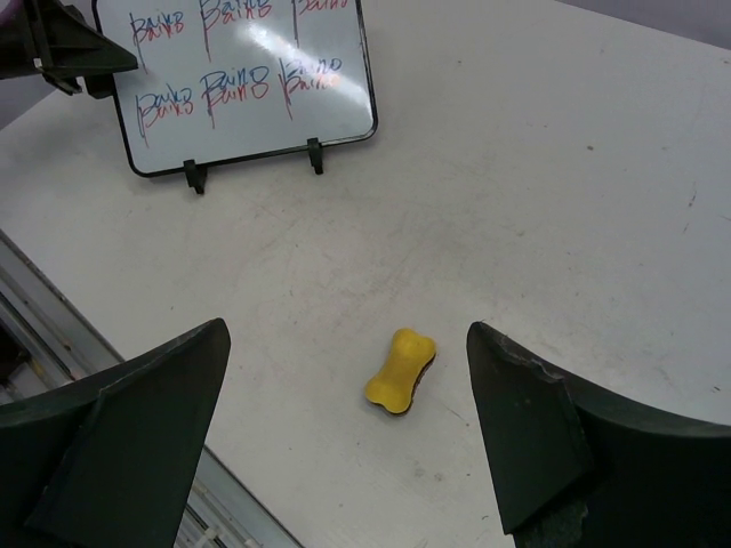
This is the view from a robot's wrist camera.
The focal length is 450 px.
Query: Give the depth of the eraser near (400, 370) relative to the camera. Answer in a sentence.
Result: I'd estimate 38.5 cm.
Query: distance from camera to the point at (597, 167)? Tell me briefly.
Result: Roughly 47.4 cm from the viewpoint.
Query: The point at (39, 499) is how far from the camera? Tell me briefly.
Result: Approximately 6.5 cm.
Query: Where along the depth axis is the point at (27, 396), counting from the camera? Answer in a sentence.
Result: The camera is 44.9 cm from the point at (27, 396).
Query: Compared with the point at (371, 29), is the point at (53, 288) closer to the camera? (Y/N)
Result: Y
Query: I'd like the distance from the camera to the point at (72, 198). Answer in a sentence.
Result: It's roughly 56.9 cm from the lens.
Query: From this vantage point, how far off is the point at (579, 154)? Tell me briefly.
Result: Roughly 48.5 cm.
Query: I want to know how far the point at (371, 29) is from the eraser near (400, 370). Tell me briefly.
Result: Roughly 50.9 cm in a straight line.
